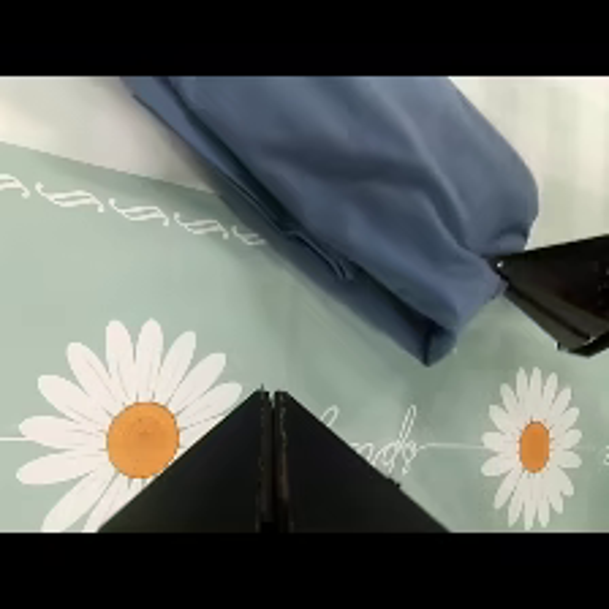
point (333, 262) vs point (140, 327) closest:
Point (140, 327)
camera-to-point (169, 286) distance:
33cm
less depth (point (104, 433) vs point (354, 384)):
Point (104, 433)
